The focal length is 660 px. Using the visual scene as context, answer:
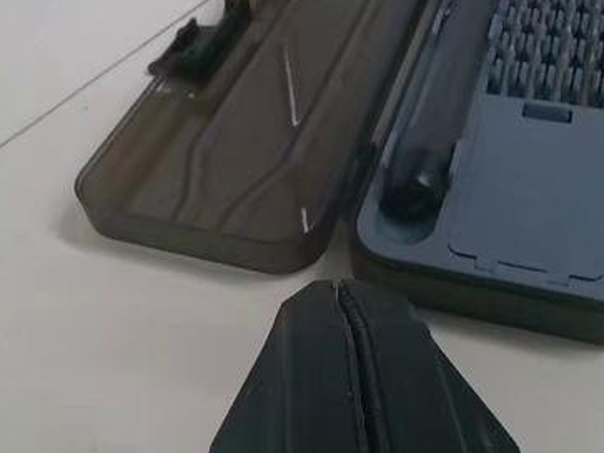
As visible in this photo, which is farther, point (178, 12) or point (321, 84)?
point (178, 12)

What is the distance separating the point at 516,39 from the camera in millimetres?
234

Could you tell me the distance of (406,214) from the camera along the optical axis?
0.185 meters

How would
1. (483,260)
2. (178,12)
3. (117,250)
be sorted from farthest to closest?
(178,12), (117,250), (483,260)

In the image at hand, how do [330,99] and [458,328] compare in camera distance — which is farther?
[330,99]

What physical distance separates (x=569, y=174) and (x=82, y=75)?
0.678 feet

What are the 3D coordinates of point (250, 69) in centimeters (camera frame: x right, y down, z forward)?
(-2.1, -6.2, 26.4)

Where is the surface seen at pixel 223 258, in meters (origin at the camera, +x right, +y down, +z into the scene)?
(-0.024, 0.010, 0.206)

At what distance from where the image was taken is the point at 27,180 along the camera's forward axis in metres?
0.249

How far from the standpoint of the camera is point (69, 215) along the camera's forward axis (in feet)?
0.766

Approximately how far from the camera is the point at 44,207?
23.8 cm

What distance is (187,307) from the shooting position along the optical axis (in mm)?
200

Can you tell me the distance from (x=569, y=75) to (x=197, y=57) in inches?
5.32

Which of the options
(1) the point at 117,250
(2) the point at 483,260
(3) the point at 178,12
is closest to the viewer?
(2) the point at 483,260

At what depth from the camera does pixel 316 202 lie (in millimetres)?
208

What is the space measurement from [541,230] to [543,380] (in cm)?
3.9

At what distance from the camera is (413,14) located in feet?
0.906

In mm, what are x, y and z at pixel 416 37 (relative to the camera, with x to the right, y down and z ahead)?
(44, -73, 263)

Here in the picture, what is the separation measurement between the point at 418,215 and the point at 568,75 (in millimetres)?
79

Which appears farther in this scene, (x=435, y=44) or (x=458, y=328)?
(x=435, y=44)

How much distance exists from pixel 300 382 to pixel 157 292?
144mm

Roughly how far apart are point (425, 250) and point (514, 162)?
0.141 ft

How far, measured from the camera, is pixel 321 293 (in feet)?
0.290
